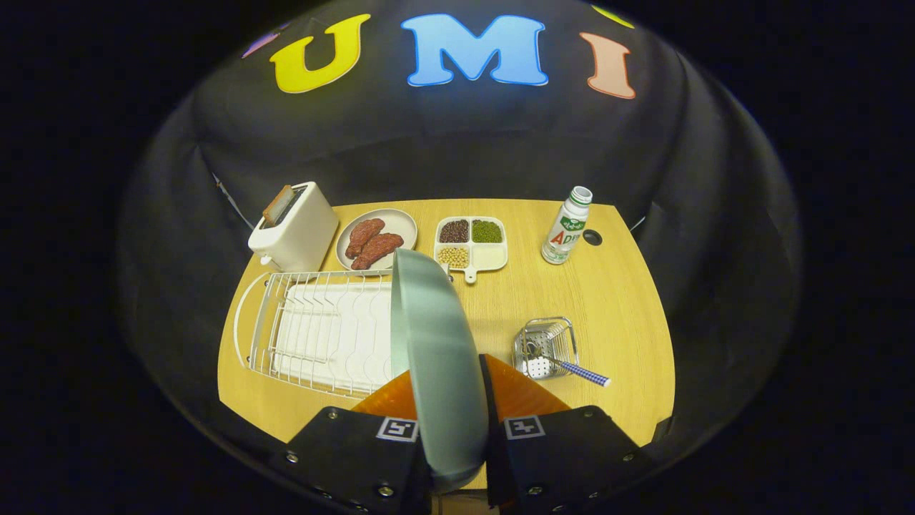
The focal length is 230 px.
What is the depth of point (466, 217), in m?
0.55
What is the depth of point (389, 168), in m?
0.60
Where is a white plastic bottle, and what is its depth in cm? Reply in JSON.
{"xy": [565, 227], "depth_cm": 38.8}
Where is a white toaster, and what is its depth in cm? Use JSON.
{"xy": [294, 227], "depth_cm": 36.8}
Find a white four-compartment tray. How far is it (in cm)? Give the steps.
Pixel: (471, 243)
Endpoints: (434, 249), (507, 249)
Apparent size = 507 − 434 = 73 px
Real size ≈ 15.6 cm
Depth = focal length × real size / apparent size = 230 × 15.6 / 73 = 49.2 cm
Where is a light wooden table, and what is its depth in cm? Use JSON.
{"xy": [614, 300], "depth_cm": 42.8}
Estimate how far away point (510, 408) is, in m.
0.08
